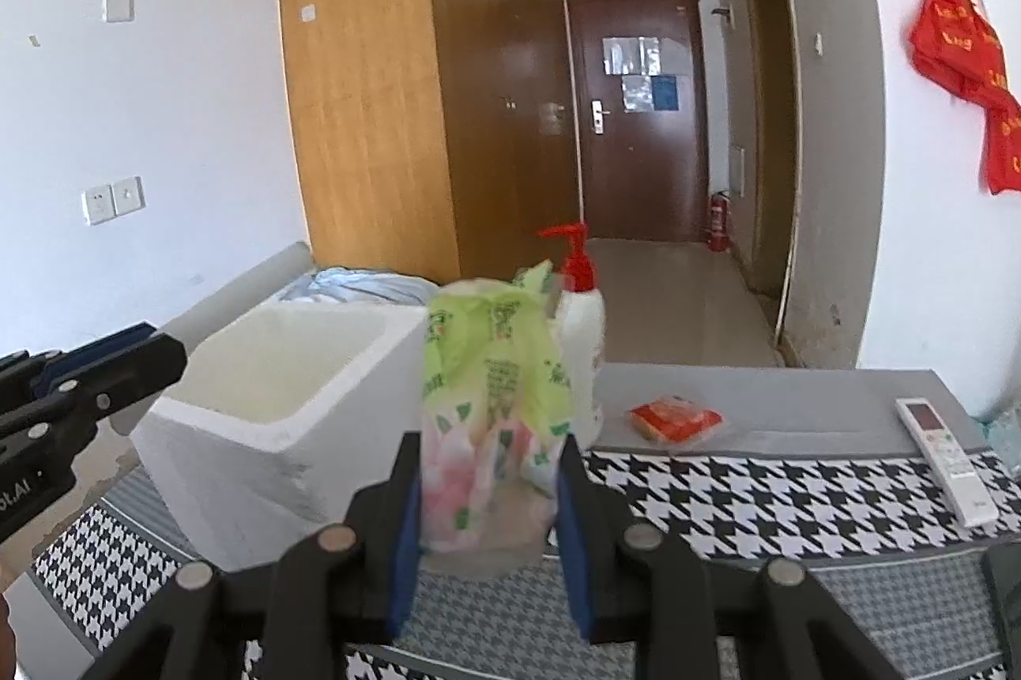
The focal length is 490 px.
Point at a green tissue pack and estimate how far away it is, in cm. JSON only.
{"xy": [487, 409], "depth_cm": 10.8}
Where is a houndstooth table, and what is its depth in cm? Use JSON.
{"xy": [763, 495], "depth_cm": 33.1}
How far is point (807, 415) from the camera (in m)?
0.412
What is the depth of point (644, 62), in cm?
316.0
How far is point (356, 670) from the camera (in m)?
0.236
